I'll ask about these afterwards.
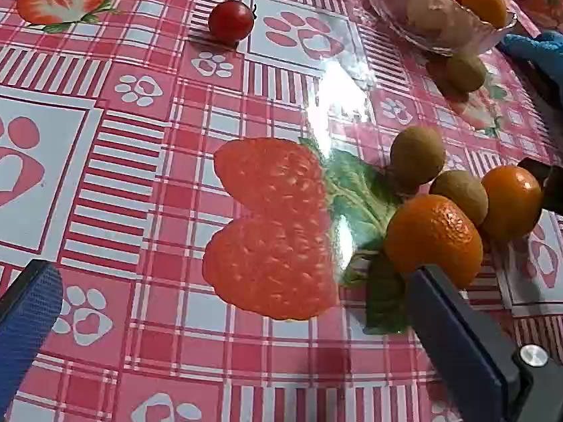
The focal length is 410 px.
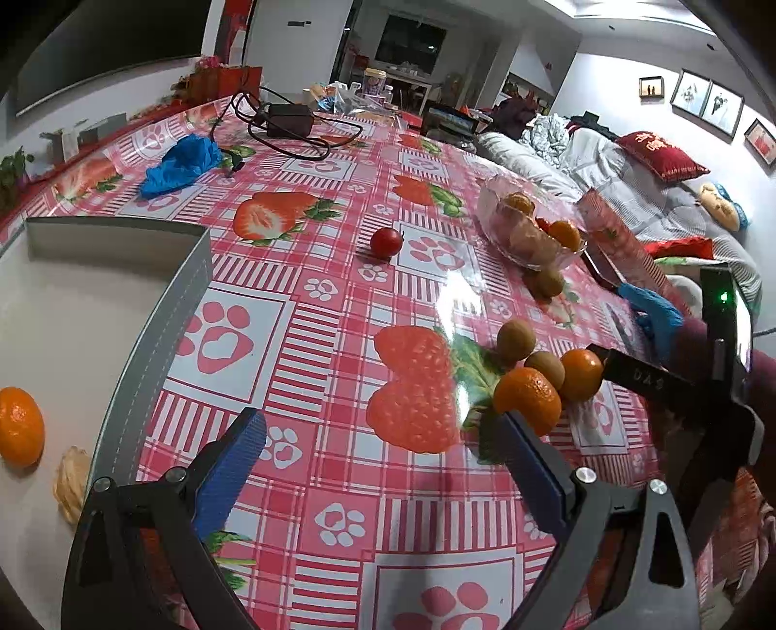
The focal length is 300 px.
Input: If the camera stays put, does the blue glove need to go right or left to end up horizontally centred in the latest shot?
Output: right
